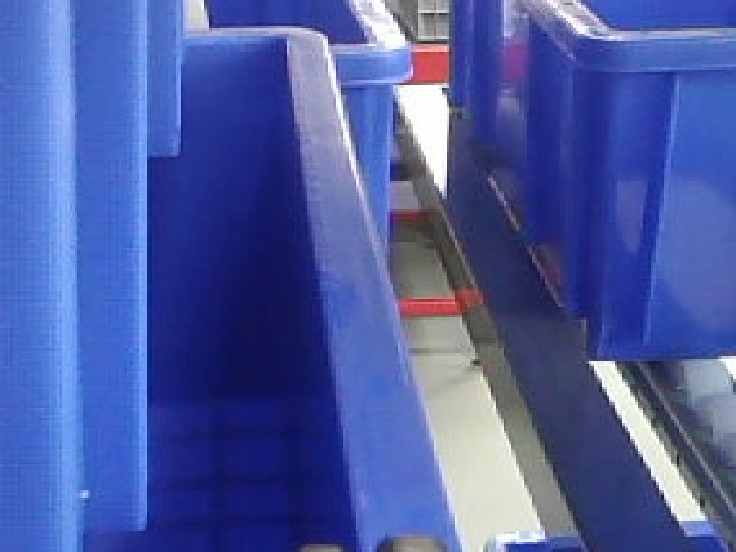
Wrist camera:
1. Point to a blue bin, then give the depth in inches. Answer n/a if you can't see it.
(x=293, y=447), 21.1 inches
